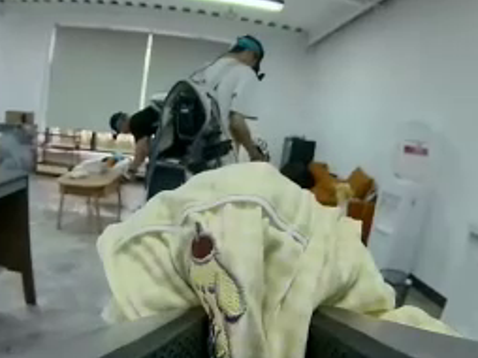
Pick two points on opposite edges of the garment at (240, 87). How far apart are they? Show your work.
True size ≈ 23.9 cm
Edges: (216, 102), (257, 79)
Size in pixels = √((257 - 216)² + (102 - 79)²) = 47 px
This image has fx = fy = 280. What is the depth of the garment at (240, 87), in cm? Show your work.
Depth = focal length · true size / size in pixels = 280 · 23.9 / 47 = 142.4 cm
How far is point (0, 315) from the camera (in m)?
1.097
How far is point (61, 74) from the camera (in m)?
3.534
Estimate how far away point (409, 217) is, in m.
1.963
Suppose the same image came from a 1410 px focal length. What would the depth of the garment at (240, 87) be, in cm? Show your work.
Depth = focal length · true size / size in pixels = 1410 · 23.9 / 47 = 717.0 cm
